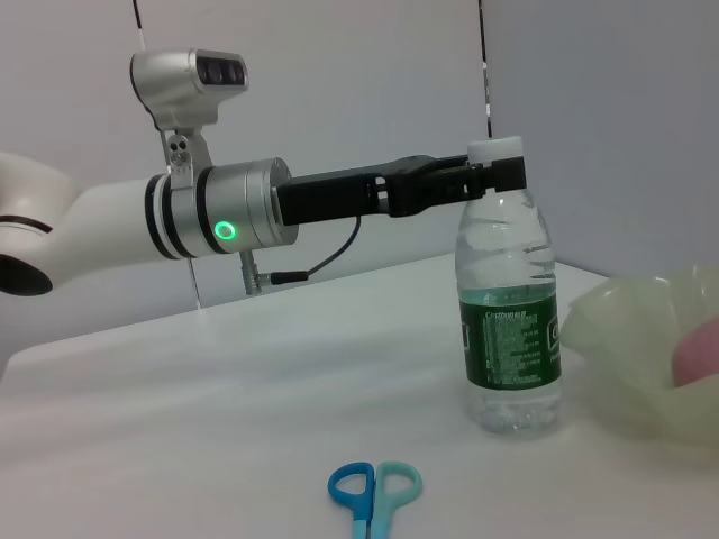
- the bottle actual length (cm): 14.8
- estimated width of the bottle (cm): 5.5
